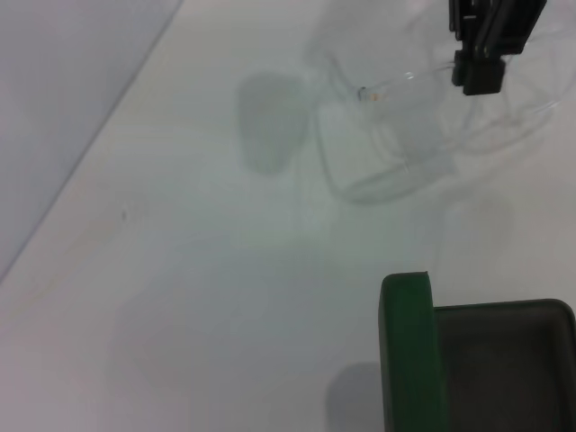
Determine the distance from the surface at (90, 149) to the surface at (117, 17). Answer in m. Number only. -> 0.105
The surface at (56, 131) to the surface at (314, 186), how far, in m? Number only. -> 0.193
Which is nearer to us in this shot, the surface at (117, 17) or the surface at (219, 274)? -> surface at (219, 274)
